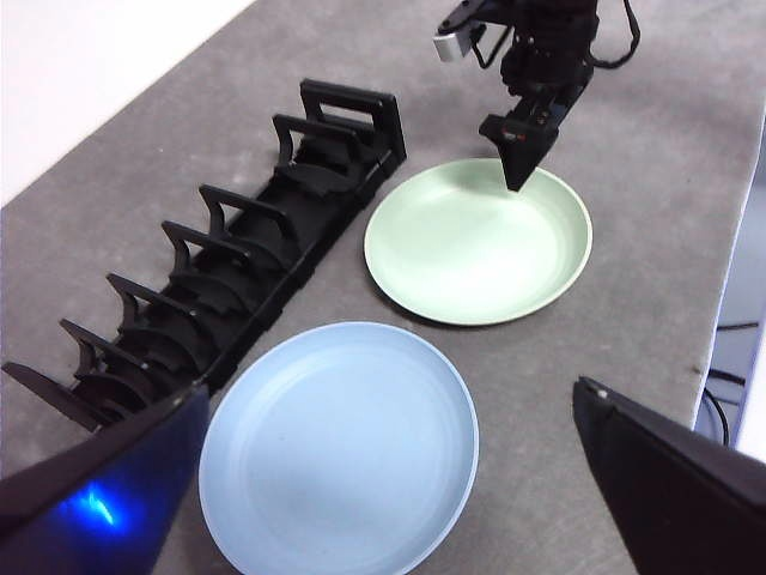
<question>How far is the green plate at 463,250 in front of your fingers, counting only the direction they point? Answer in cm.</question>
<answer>36.7 centimetres</answer>
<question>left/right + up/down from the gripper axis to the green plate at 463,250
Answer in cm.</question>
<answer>Right by 6.6 centimetres, down by 7.1 centimetres</answer>
